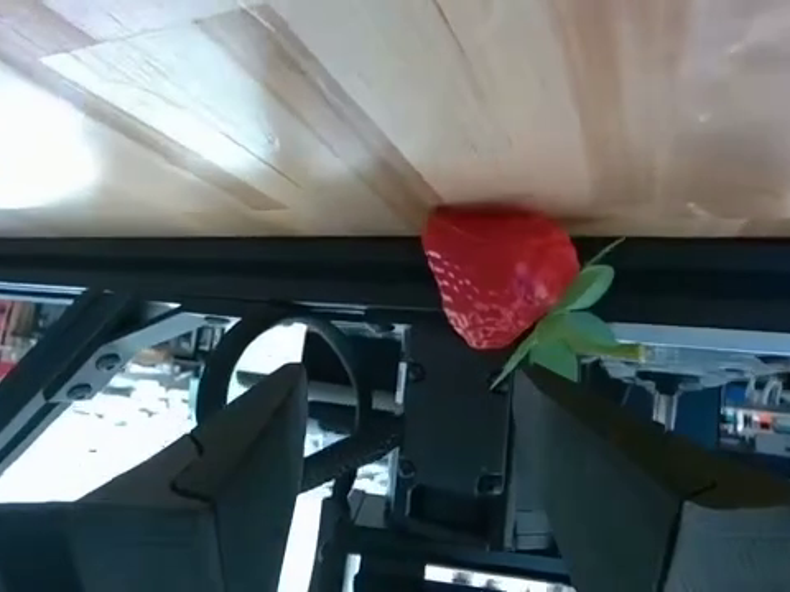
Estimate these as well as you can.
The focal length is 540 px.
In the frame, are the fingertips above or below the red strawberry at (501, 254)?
below
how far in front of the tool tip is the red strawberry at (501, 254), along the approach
approximately 1.6 centimetres
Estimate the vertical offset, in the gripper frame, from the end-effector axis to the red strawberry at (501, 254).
2.3 centimetres up
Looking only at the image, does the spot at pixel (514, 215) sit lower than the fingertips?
no
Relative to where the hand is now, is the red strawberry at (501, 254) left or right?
right
